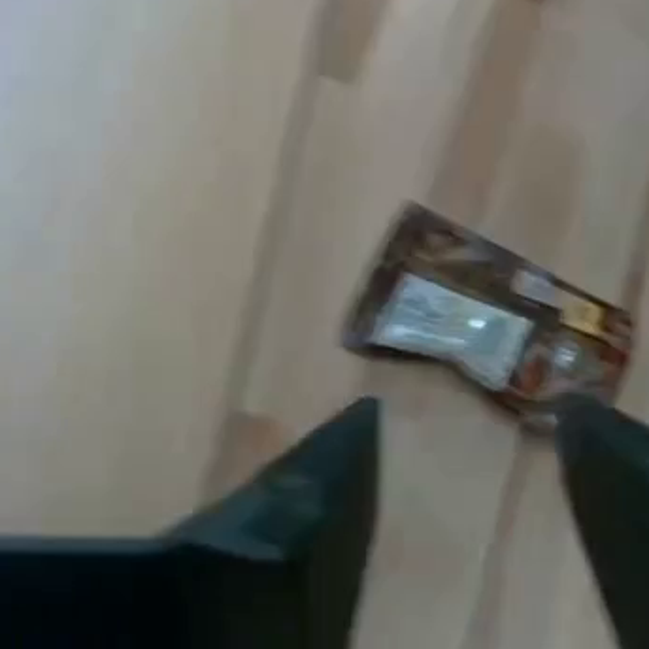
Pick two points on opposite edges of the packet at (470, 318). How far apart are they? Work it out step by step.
Real size ≈ 12.9 cm
Opposite edges: (373, 271), (617, 390)
Apparent size = sqrt((617 - 373)^2 + (390 - 271)^2) = 271 px
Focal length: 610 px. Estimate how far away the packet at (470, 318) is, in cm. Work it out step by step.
Distance = focal length * real size / apparent size = 610 * 12.9 / 271 = 29.0 cm
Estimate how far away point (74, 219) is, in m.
0.291
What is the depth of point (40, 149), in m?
0.300
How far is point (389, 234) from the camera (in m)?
0.304
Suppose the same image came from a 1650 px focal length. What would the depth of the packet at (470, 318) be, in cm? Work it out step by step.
Distance = focal length * real size / apparent size = 1650 * 12.9 / 271 = 78.5 cm
